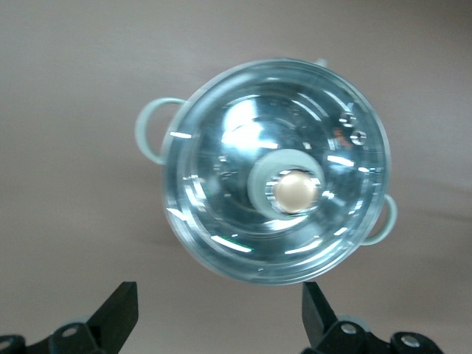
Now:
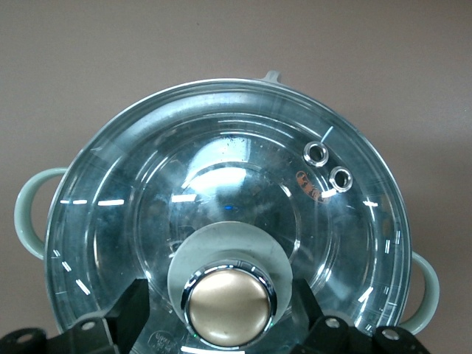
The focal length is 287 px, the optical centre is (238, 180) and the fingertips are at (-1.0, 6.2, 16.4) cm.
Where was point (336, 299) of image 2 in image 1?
[337, 205]
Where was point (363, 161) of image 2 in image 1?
[373, 130]
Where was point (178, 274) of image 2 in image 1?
[262, 175]
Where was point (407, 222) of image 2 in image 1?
[389, 172]
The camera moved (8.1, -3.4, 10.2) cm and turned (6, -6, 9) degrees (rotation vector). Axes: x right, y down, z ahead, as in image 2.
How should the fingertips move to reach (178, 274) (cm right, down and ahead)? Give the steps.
Match in image 1: (262, 175)
Lens distortion: small
Corrected for the turn = (262, 175) rotated by (-6, 6, -9) degrees = (294, 199)
Disparity in x = 294 − 178 = 116 px
Pixels from centre = 294 − 238 = 56 px
Depth = (focal length × move right − pixels from centre × move ahead) / disparity = (287 × 8.1 − 56 × 10.2) / 116 = (2324.7 − 571.2) / 116 = 1753.5 / 116 = 15.1 cm
Right of the camera = (x − centre x) × depth / focal length = (178 − 238) × 15.1 / 287 = -3.2 cm
Down from the camera = (y − centre y) × depth / focal length = (274 − 180) × 15.1 / 287 = 4.9 cm
From the fingertips = (right, down, depth) − fingertips = (-3.2, 4.9, 15.1) − (-1.0, 6.2, 16.4) = (-2.2, -1.3, -1.3) cm
Between the fingers? maybe
